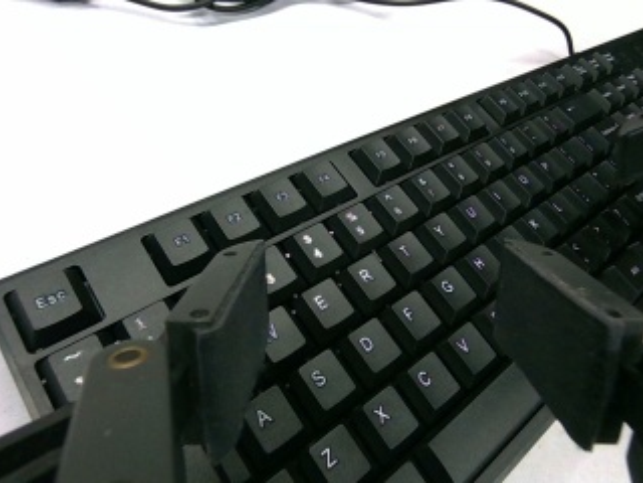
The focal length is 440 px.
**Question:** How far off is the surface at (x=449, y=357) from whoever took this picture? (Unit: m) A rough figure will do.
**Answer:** Relative to the camera, the surface at (x=449, y=357) sits at a depth of 0.14 m.

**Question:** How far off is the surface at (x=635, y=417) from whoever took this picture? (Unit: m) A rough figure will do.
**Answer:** Relative to the camera, the surface at (x=635, y=417) sits at a depth of 0.06 m.

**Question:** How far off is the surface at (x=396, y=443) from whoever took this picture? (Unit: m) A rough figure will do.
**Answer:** Relative to the camera, the surface at (x=396, y=443) sits at a depth of 0.12 m.

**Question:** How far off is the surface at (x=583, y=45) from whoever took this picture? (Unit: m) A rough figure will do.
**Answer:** Relative to the camera, the surface at (x=583, y=45) sits at a depth of 0.31 m.

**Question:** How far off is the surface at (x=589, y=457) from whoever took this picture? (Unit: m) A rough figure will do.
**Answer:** Relative to the camera, the surface at (x=589, y=457) sits at a depth of 0.15 m.

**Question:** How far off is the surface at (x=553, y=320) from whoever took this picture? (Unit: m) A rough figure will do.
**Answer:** Relative to the camera, the surface at (x=553, y=320) sits at a depth of 0.08 m.

